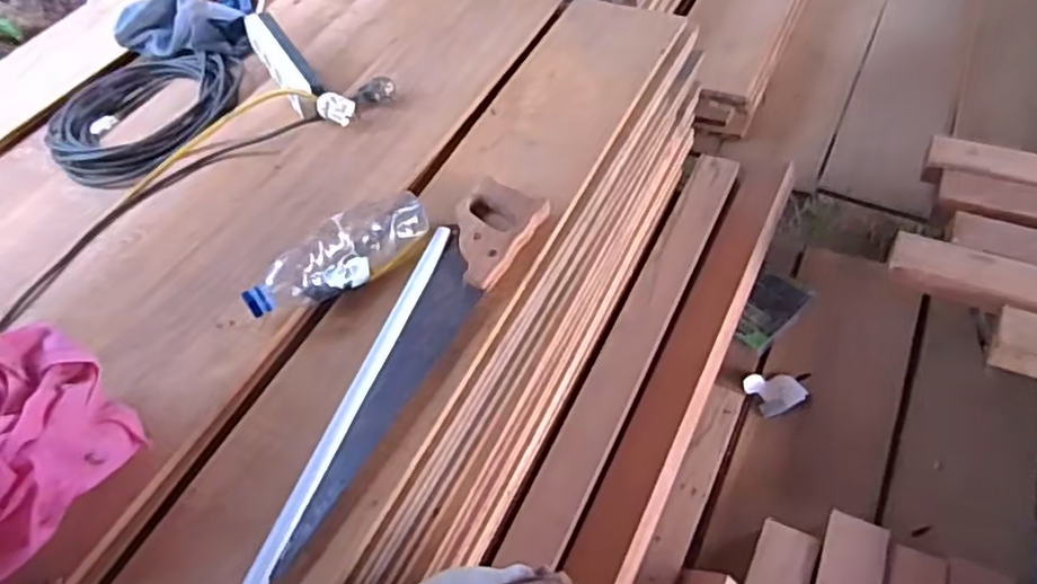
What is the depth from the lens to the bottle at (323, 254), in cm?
82.4
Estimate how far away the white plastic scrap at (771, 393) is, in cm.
108.3
